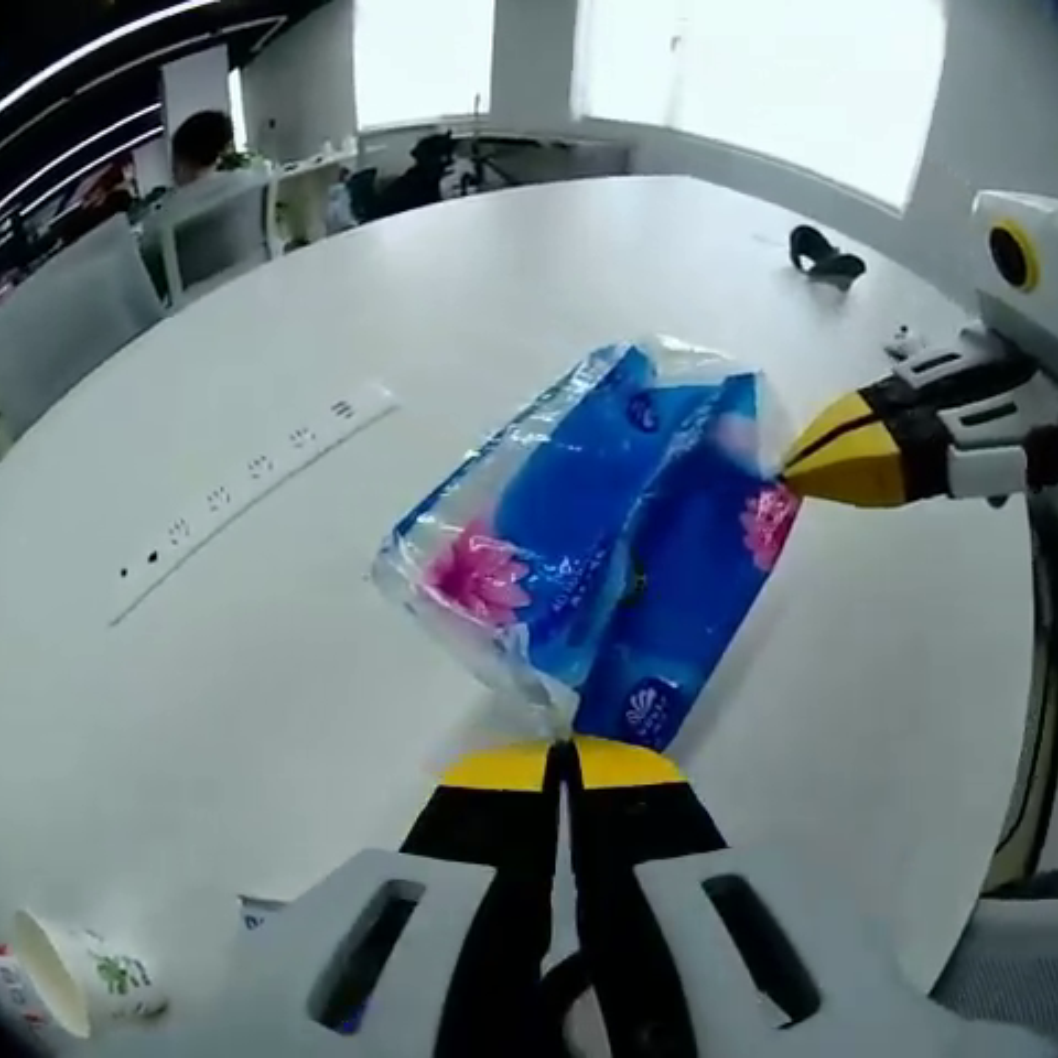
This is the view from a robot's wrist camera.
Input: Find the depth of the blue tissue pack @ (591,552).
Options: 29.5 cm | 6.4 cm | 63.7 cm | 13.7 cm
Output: 13.7 cm
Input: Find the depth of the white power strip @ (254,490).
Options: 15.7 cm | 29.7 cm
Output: 29.7 cm
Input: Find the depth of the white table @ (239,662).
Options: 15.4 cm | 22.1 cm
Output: 22.1 cm
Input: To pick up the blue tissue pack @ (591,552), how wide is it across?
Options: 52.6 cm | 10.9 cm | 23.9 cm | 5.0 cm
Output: 10.9 cm
